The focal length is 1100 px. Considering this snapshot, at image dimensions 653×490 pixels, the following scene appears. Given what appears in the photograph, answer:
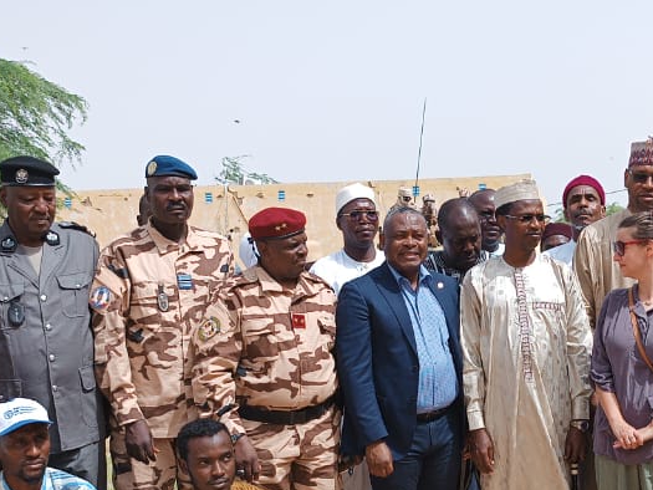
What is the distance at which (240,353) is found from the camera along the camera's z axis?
4.91 metres

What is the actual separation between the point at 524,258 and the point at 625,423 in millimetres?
900

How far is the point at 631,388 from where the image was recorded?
15.6ft

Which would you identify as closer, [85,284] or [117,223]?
[85,284]

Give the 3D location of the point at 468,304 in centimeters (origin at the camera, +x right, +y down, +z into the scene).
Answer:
(67, 28, 514)

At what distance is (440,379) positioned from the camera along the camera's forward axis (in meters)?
5.01

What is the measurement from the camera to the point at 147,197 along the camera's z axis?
5397 mm

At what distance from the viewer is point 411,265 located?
501 cm

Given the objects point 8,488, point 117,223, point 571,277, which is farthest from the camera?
point 117,223

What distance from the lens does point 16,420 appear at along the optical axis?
4219 millimetres

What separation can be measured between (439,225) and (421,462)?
1449mm

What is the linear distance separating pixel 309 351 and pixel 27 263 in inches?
48.6

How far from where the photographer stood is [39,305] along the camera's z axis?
4.78 metres

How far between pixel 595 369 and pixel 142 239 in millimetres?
2145

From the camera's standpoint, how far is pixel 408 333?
495 cm

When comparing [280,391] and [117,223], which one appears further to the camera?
[117,223]

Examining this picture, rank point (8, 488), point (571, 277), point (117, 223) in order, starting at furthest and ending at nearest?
point (117, 223)
point (571, 277)
point (8, 488)

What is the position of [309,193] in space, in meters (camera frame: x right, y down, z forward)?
(-0.29, -0.93, 20.85)

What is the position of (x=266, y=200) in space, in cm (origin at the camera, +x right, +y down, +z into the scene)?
(-108, -79, 2111)

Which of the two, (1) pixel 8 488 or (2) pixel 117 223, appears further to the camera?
(2) pixel 117 223

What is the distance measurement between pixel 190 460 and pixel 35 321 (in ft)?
3.23

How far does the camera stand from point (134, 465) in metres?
5.02

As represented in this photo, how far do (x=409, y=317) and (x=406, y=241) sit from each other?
1.12 ft
